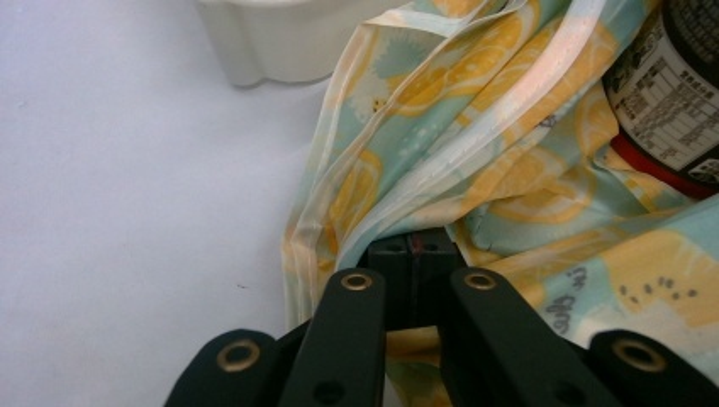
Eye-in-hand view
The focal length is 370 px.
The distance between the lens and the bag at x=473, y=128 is 0.081 m.
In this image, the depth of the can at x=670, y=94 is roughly 0.104 m.
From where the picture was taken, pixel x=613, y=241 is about 0.086 m away.
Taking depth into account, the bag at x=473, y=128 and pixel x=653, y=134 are 0.074 m apart.
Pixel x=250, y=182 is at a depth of 0.127 m.
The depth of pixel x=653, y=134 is 0.113 m.
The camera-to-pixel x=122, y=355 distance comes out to 0.103 m.
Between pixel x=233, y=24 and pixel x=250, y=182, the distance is 0.051 m.
